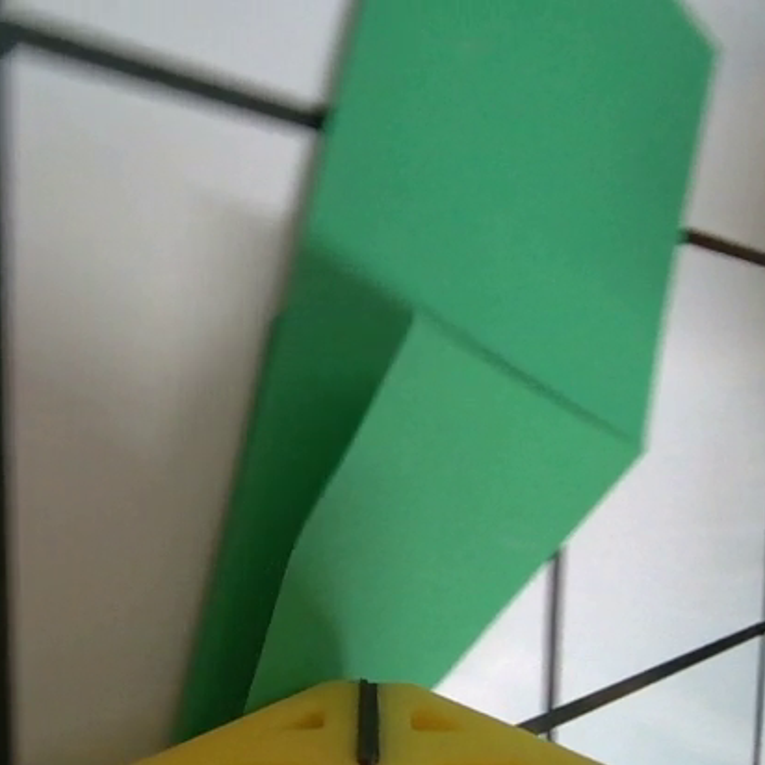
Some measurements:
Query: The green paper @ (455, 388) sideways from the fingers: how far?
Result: Right by 14 mm
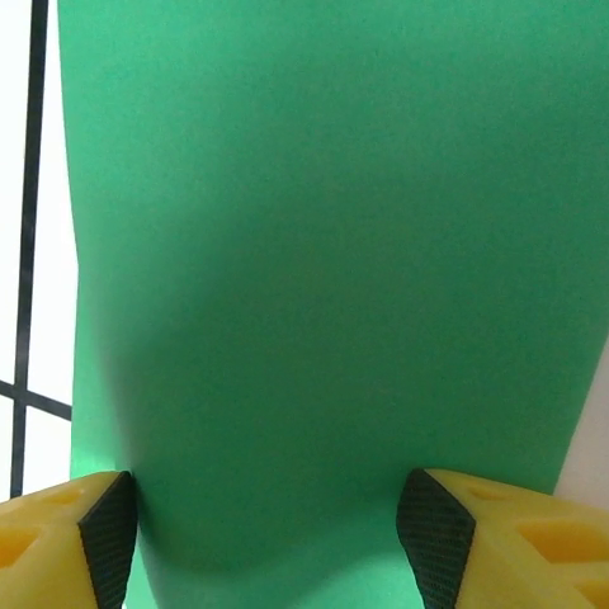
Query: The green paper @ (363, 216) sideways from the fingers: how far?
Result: Right by 14 mm
